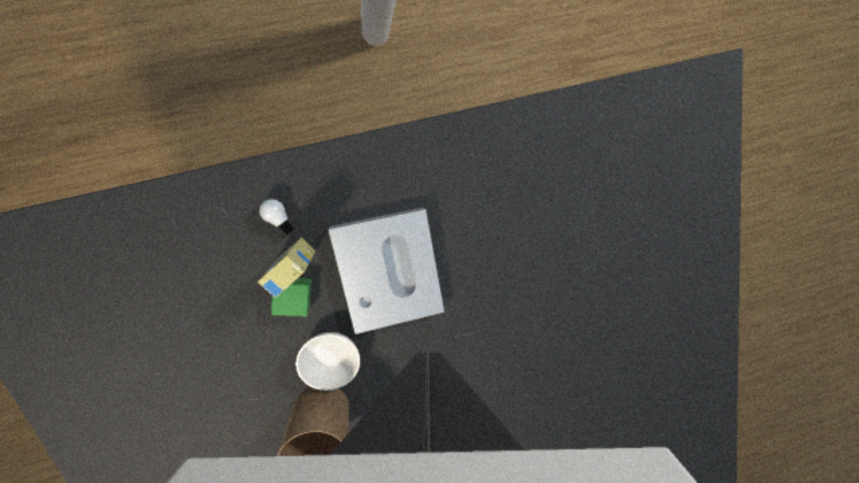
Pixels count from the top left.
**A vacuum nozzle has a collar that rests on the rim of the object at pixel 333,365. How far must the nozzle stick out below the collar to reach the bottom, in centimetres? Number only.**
2.9

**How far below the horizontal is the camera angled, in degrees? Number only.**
73

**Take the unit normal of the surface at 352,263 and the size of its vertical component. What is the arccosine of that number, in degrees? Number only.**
0

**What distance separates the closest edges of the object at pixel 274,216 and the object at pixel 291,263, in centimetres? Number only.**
1.3

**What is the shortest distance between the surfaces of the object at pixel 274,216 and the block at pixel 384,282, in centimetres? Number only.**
4.1

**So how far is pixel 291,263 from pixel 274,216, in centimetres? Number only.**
8.5

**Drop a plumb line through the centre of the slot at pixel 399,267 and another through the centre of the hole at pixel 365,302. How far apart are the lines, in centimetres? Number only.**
6.8

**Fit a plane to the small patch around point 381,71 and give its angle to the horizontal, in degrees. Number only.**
0

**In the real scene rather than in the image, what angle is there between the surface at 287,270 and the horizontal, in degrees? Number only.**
1

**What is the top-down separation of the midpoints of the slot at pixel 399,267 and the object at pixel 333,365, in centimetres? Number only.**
16.5

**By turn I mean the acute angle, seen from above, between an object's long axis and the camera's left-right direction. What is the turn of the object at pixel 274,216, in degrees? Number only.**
55

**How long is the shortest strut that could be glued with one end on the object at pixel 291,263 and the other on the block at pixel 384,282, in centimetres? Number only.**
2.7

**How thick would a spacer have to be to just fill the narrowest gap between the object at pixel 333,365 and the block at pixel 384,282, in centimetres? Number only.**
1.0

